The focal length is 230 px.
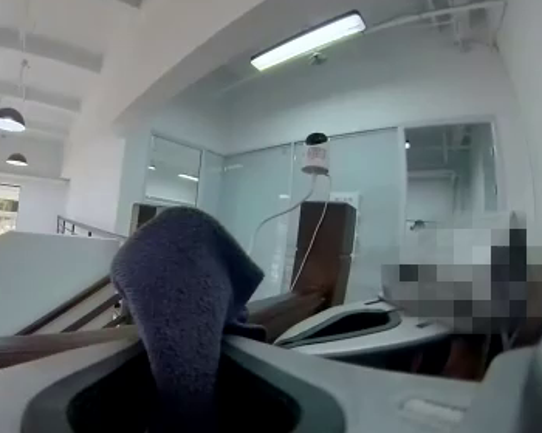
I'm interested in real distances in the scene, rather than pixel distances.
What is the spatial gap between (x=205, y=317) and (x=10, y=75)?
5263 millimetres

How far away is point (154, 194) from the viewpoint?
9.897ft

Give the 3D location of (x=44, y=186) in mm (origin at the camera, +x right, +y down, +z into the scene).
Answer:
(-5675, -868, 4094)

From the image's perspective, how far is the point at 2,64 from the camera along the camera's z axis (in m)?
1.686

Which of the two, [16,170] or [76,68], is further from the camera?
[16,170]

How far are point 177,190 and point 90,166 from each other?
1.627m

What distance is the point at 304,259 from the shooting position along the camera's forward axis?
76.4 centimetres

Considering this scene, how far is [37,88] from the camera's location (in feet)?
8.682

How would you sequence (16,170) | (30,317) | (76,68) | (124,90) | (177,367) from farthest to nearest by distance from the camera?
(16,170)
(76,68)
(124,90)
(30,317)
(177,367)

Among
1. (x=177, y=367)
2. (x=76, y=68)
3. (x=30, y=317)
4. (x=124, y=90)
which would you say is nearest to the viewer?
(x=177, y=367)

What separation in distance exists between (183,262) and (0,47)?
175.69 inches

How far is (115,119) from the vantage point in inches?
75.84

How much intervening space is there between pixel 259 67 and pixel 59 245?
2.675m

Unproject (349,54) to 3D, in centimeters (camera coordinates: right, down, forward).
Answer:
(112.4, -202.7, 281.1)

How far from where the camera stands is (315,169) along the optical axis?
66.3 cm

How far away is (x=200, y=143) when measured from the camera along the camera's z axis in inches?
136.25

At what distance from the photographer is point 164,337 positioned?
0.254 feet

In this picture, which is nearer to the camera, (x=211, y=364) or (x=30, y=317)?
(x=211, y=364)

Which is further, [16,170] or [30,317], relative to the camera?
[16,170]

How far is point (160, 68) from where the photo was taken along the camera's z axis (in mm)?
1390

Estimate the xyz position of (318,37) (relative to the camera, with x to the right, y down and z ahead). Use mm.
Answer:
(550, -1649, 2004)

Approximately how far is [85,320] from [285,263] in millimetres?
2400

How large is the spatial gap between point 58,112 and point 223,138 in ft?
12.380
